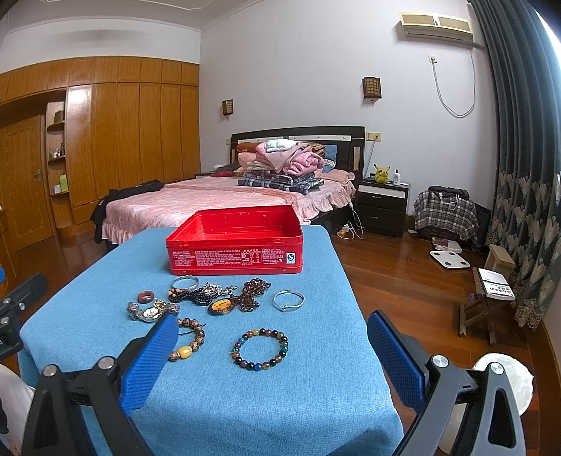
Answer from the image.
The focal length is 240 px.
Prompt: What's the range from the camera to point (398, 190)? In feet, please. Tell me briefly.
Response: The range from the camera to point (398, 190) is 6.2 ft.

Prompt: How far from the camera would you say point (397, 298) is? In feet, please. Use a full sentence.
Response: The distance between the camera and point (397, 298) comes out to 3.7 ft.

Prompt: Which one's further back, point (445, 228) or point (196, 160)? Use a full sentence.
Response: Between point (445, 228) and point (196, 160), the more distant from the lens is point (196, 160).

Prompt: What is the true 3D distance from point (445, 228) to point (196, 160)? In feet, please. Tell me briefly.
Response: The distance separating point (445, 228) and point (196, 160) is roughly 12.5 ft.

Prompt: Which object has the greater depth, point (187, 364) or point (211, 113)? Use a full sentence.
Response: Of the two, point (187, 364) and point (211, 113), the farther is point (211, 113).

